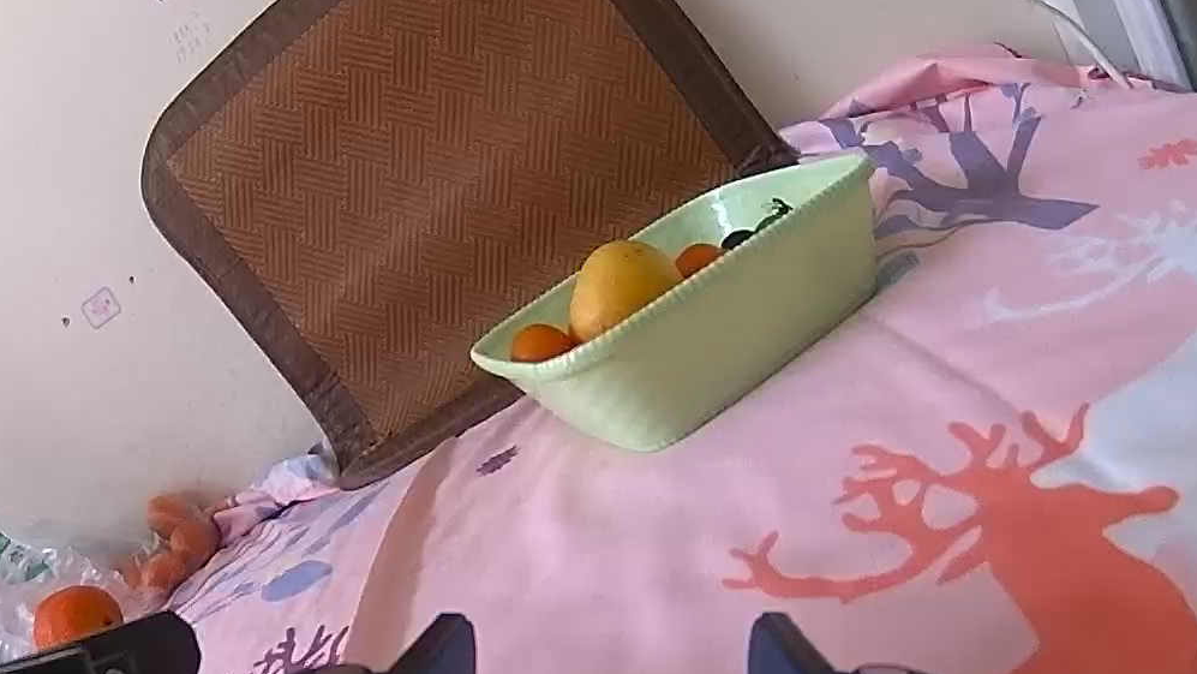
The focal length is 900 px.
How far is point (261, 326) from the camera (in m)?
0.641
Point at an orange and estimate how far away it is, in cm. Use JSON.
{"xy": [71, 607], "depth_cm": 54.4}
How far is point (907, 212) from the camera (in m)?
0.422
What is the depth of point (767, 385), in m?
0.347
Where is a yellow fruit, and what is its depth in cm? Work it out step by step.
Location: (624, 276)
Opposite edges: (570, 311), (660, 251)
Size in the image = √((660 − 570)² + (311 − 251)²) = 108 px
True size ≈ 4.8 cm
Depth = focal length × true size / size in the image = 900 × 4.8 / 108 = 40.0 cm
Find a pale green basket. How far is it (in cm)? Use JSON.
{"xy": [737, 320], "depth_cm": 33.6}
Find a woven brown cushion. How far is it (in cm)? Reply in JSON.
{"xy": [478, 97], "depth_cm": 57.7}
